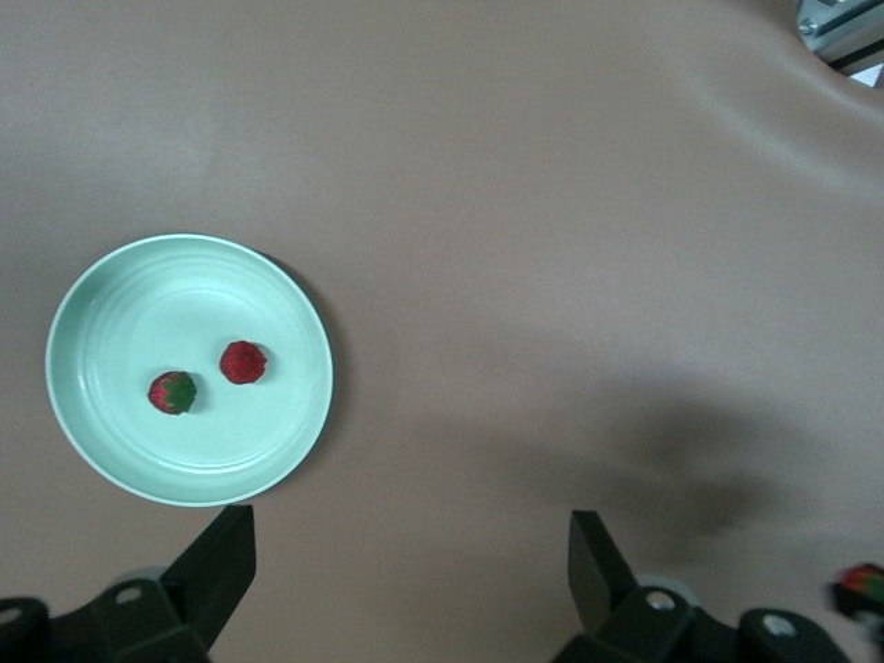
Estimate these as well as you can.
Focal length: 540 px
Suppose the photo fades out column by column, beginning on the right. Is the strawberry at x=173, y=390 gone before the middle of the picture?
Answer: No.
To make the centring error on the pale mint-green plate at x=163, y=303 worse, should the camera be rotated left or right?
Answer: Right.
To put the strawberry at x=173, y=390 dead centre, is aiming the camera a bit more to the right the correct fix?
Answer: No.
